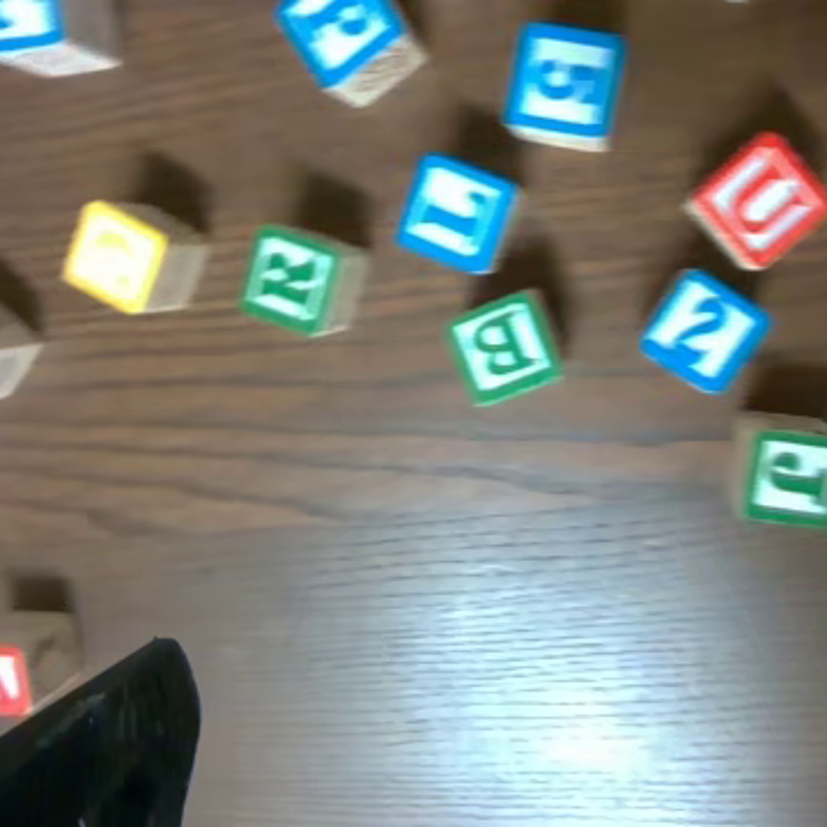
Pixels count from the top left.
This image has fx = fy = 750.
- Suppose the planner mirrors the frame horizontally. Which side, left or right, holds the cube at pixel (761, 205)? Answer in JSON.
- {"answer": "left"}
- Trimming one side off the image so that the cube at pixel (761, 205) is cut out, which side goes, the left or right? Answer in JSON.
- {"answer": "right"}
